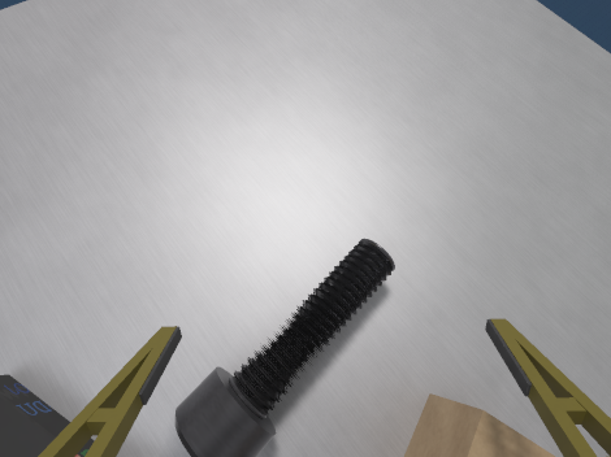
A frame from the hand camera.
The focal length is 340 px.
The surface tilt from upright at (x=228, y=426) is 84°.
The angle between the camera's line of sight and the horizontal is 71°.
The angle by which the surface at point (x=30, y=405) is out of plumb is 0°.
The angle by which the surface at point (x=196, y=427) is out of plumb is 70°.
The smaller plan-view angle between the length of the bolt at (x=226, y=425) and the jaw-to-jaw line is 46°.
